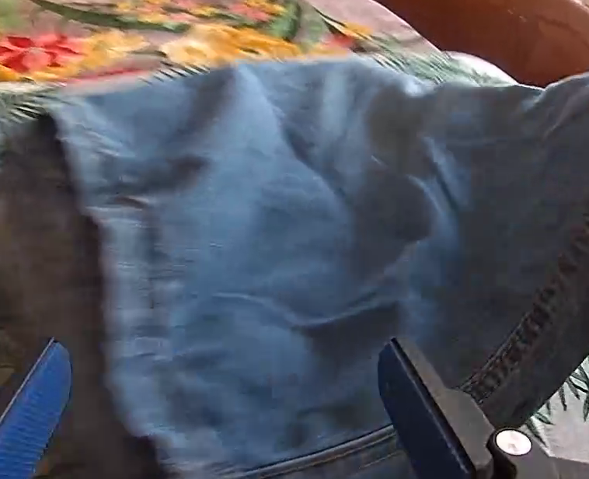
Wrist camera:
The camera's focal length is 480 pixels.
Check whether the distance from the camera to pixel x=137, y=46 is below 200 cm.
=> yep
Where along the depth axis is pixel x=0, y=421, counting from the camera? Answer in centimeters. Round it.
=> 7 cm
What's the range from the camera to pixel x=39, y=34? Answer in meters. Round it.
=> 0.93 m
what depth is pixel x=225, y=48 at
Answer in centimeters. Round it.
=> 98 cm
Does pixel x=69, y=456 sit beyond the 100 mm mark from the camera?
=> yep
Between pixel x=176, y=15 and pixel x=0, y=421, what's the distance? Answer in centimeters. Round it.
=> 120 cm
